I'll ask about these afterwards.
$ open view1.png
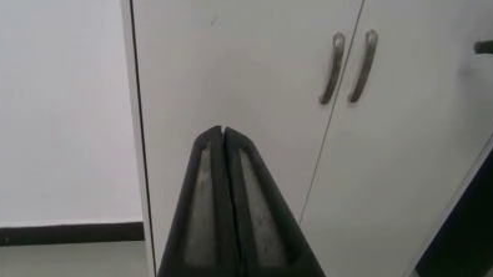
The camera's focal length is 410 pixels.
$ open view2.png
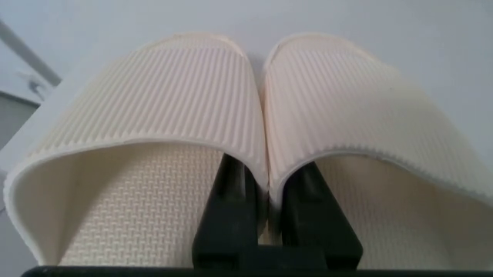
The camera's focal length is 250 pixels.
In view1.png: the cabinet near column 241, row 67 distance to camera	53.9 cm.
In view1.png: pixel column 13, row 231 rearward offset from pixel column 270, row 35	54.3 cm.
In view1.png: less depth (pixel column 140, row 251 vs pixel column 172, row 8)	Pixel column 172, row 8.
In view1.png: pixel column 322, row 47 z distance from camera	55.0 cm.
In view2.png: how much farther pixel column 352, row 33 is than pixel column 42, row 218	13.9 cm.
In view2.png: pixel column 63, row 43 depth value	62.0 cm.
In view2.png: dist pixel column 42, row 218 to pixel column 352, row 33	27.5 cm.
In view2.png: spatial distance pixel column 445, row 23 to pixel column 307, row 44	19.8 cm.
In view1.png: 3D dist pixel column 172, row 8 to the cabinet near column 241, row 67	12.0 cm.
